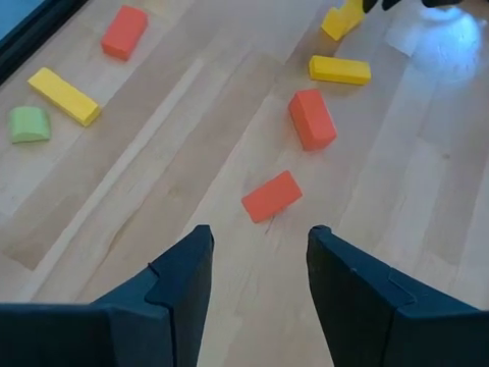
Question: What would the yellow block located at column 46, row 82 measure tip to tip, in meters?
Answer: 0.075 meters.

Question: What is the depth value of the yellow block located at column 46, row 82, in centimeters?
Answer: Close to 33.5 centimeters.

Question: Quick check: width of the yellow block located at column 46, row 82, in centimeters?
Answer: It's about 2.6 centimeters across.

